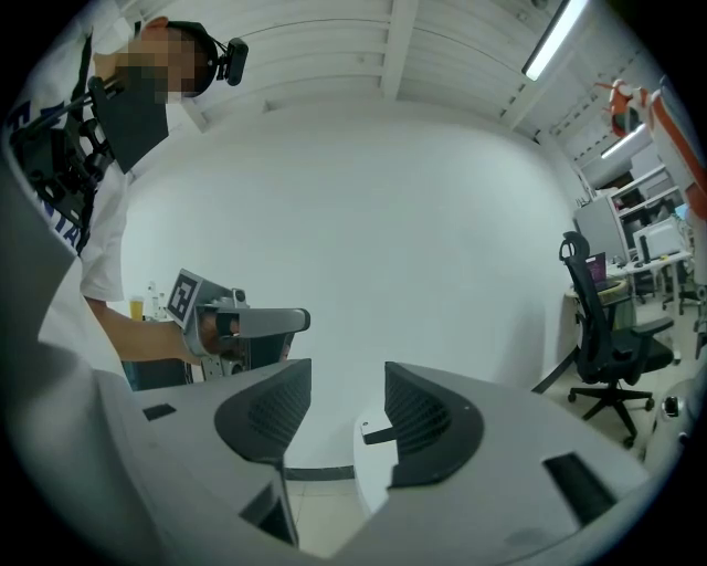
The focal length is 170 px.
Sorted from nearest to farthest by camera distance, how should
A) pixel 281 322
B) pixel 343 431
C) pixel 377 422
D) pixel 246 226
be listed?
pixel 281 322 < pixel 377 422 < pixel 343 431 < pixel 246 226

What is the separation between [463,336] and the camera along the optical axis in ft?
2.46

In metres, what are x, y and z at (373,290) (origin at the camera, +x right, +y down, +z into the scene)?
(0.116, 0.044, 0.782)

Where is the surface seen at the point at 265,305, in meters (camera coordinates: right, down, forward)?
(-0.410, 0.122, 0.763)

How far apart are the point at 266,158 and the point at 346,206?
0.68 meters

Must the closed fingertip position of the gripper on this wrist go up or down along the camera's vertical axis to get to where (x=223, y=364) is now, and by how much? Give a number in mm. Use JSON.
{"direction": "down", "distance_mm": 55}

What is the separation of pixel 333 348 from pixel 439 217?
2.978 ft

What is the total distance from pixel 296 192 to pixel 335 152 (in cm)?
39.4

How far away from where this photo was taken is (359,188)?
34.24 inches

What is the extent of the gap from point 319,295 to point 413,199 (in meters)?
0.75

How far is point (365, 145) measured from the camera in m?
0.93

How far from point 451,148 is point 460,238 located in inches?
31.42

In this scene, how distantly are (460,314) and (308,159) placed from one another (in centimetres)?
126.4

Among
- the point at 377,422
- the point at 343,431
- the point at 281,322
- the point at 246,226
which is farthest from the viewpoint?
the point at 246,226

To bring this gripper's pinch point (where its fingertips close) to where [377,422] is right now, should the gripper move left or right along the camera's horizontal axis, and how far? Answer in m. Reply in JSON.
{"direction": "right", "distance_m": 0.119}

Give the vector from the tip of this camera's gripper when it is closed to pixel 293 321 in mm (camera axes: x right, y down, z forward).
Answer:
(-59, -6, 81)

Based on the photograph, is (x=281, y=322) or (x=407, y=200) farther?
(x=407, y=200)

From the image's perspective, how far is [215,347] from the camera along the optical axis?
0.553 feet

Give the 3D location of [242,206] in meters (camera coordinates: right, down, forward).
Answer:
(-0.637, -0.446, 0.846)

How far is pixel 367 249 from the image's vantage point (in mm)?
813

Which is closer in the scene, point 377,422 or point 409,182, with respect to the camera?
point 377,422

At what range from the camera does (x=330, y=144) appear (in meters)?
0.93

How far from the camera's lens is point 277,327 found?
7.17 inches

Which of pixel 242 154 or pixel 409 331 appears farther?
pixel 242 154

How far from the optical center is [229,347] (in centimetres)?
18.2

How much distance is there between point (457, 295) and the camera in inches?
30.90

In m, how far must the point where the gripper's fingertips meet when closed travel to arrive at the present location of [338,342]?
0.68
